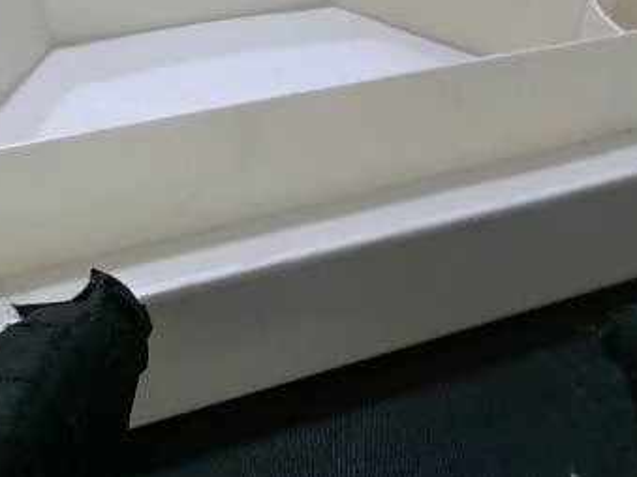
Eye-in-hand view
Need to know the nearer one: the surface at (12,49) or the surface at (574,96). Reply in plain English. Between the surface at (574,96) and the surface at (12,49), the nearer to the camera turns out to be the surface at (574,96).
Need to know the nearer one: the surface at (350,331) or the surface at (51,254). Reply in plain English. Between the surface at (51,254) and the surface at (350,331), the nearer to the camera turns out to be the surface at (350,331).
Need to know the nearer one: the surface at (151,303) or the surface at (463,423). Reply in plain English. Between the surface at (463,423) and the surface at (151,303), the nearer to the camera turns out to be the surface at (151,303).
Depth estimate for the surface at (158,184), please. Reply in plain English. The camera is separated from the surface at (158,184) by 0.171m.
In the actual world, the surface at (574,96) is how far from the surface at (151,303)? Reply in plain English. A string stretched from the surface at (574,96) to the surface at (151,303) would measure 0.125m.
